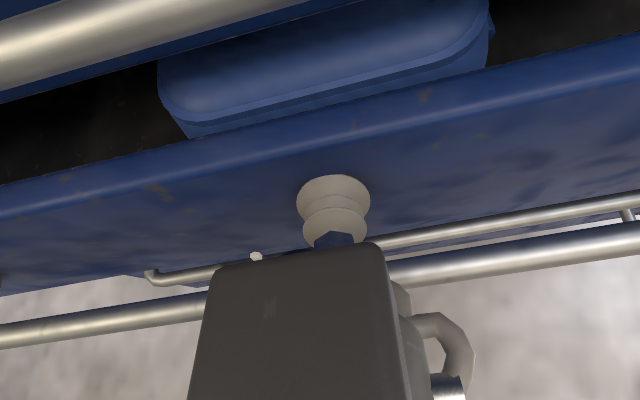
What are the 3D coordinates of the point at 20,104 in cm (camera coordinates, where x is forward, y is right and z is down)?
(28.1, -21.4, -6.8)

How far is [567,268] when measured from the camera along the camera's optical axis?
0.598 meters

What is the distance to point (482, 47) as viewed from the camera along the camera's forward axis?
0.480 feet

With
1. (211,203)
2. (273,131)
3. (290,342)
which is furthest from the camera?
(211,203)

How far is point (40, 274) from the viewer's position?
0.199 meters

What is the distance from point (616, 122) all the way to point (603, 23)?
121 millimetres

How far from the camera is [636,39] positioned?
94 millimetres

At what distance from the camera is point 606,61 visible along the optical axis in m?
0.095

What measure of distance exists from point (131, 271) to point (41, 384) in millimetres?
743

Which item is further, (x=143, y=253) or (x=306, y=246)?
(x=306, y=246)

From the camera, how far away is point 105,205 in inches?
4.94

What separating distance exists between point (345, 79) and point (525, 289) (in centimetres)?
58.1

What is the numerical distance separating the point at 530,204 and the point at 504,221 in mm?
110

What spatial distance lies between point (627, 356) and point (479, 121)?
0.635m

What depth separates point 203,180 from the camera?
0.117m

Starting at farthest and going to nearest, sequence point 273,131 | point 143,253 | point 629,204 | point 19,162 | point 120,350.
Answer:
point 120,350, point 19,162, point 629,204, point 143,253, point 273,131

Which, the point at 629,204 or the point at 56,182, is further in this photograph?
the point at 629,204

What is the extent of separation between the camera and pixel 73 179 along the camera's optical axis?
0.122 meters

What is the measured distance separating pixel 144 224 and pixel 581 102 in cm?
14.5

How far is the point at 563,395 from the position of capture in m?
0.551

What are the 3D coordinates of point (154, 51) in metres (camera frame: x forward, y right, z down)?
(0.118, -0.050, -0.045)

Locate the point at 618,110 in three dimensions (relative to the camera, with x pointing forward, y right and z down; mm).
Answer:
(107, 81, -24)

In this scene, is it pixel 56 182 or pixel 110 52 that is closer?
pixel 110 52
